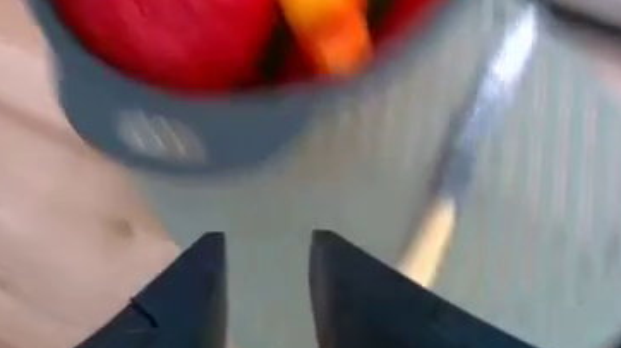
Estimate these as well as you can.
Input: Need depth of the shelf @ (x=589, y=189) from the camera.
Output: 27.4 cm
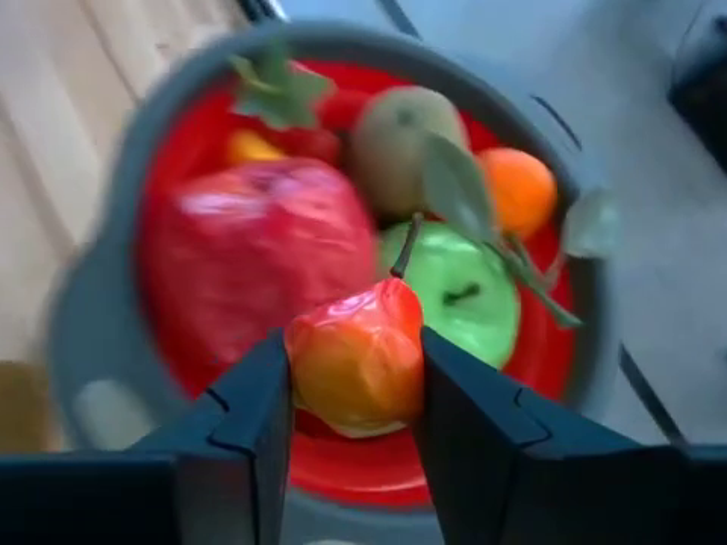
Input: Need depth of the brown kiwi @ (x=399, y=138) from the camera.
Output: 19.1 cm
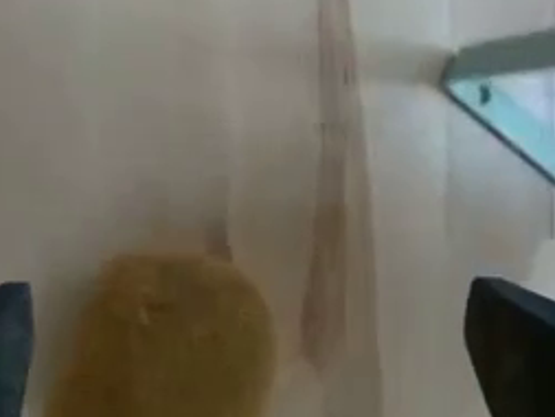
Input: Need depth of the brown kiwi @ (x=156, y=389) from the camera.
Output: 17.7 cm
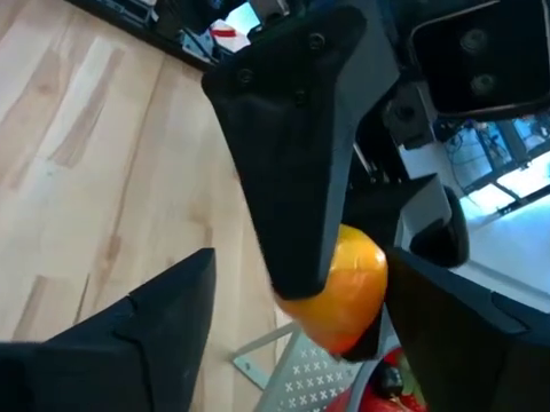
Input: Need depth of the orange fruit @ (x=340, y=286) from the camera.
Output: 8.9 cm
